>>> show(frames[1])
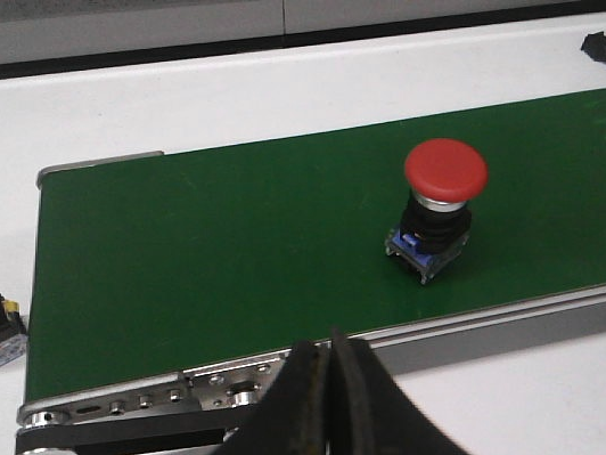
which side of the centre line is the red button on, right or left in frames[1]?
Right
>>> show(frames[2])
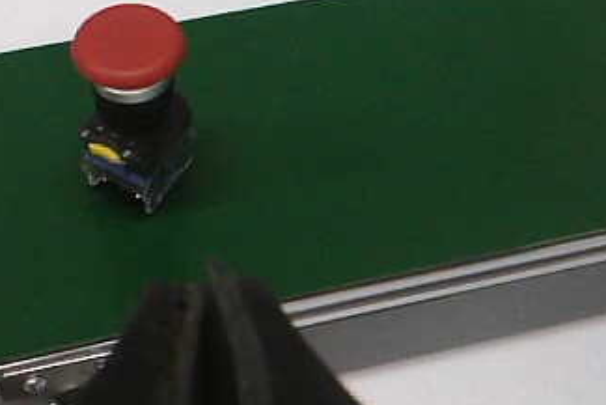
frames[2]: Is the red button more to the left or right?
Left
